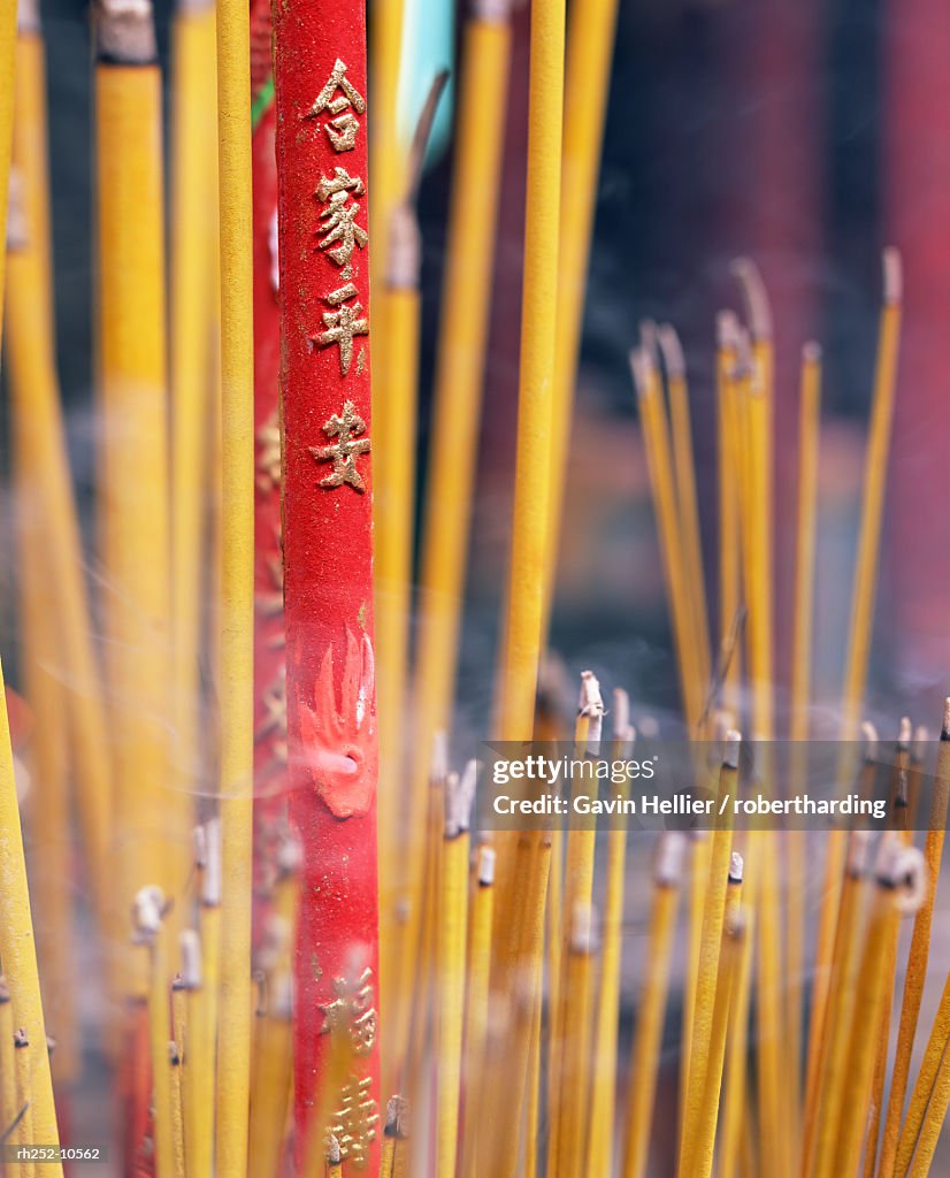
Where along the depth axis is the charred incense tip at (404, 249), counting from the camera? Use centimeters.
35.1
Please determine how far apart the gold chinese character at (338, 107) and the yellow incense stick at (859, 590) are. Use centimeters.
16.7
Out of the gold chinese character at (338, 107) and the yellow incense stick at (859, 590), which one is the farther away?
yellow incense stick
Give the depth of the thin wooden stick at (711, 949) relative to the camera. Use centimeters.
30.4
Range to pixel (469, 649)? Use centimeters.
37.1
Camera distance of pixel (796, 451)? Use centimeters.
38.6
